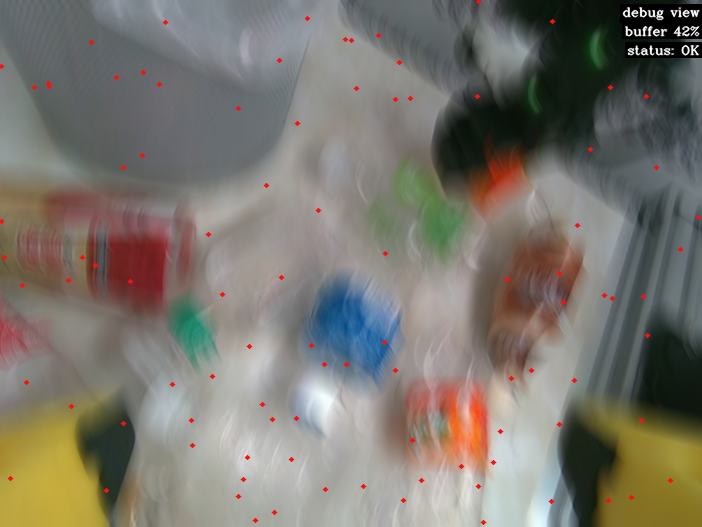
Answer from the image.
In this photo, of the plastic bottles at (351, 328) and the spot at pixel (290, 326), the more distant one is the spot at pixel (290, 326).
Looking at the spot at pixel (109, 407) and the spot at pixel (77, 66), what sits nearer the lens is the spot at pixel (109, 407).
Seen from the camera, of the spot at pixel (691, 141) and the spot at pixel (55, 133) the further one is the spot at pixel (691, 141).
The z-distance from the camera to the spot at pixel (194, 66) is 25.1 centimetres.
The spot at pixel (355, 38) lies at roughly 55.9 centimetres from the camera.
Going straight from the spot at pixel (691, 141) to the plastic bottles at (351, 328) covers 51.1 centimetres.
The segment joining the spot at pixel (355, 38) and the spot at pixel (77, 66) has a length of 39.4 centimetres.
